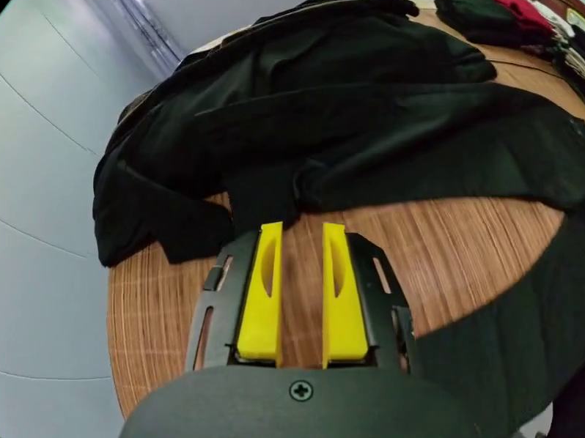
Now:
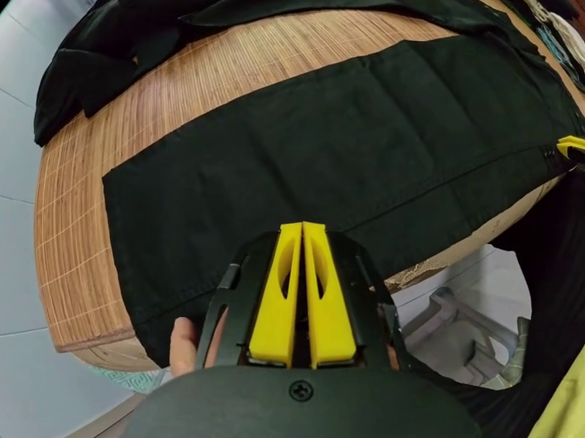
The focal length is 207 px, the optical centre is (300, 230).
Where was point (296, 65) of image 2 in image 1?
[434, 306]
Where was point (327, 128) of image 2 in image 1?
[448, 389]
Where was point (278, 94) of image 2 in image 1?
[417, 349]
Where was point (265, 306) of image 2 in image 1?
moved
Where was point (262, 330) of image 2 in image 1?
moved
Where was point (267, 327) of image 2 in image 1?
moved
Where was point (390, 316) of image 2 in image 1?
on the gripper
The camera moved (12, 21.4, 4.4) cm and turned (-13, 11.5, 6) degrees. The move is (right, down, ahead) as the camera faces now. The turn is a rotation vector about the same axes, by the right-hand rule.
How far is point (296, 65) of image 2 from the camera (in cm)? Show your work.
Match in image 1: (434, 306)
Lens distortion: too large to triangulate
Depth by eye ≈ 19.6 cm
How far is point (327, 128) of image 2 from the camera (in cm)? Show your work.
Match in image 1: (448, 389)
Lens distortion: too large to triangulate
Depth by eye ≈ 17.7 cm
